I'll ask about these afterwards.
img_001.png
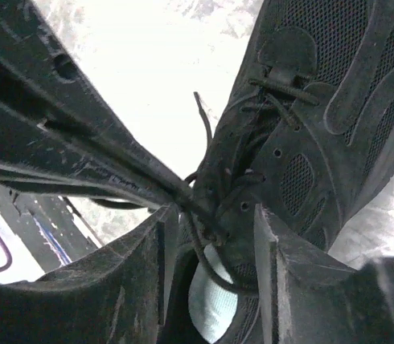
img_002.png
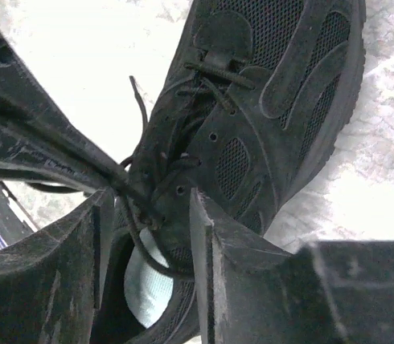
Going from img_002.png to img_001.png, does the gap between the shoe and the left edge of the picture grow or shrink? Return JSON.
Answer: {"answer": "grow"}
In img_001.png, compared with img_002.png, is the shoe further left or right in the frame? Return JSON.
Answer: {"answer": "right"}
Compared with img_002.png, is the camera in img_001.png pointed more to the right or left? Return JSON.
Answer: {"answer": "left"}
